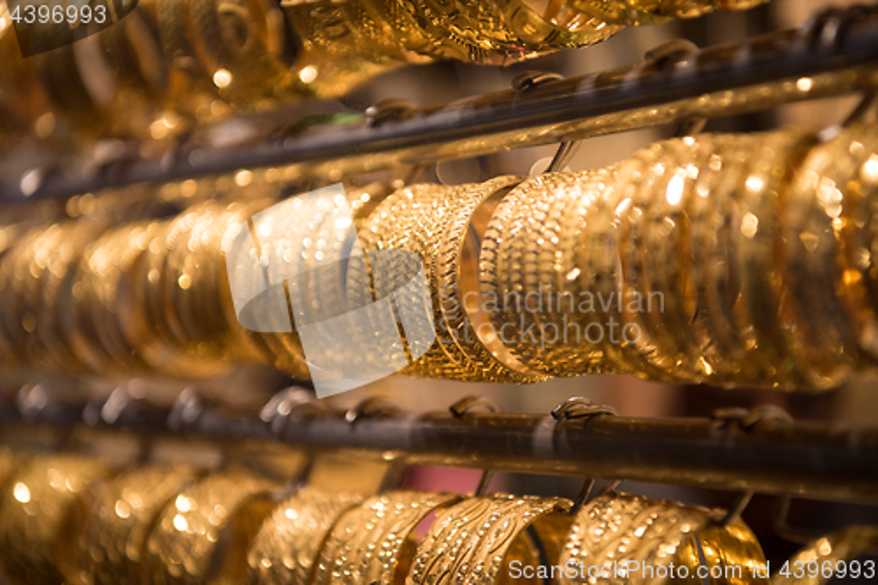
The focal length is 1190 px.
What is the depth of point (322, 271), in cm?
40.6
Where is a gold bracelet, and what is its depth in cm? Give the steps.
Position in the image: (766, 260)
Edges: (768, 136), (771, 383)
Size in the image = √((771 - 768)² + (383 - 136)²) = 247 px
Actual size ≈ 6.7 cm
Depth = focal length × actual size / size in the image = 1190 × 6.7 / 247 = 32.3 cm
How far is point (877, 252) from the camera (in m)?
0.305
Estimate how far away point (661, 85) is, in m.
0.364
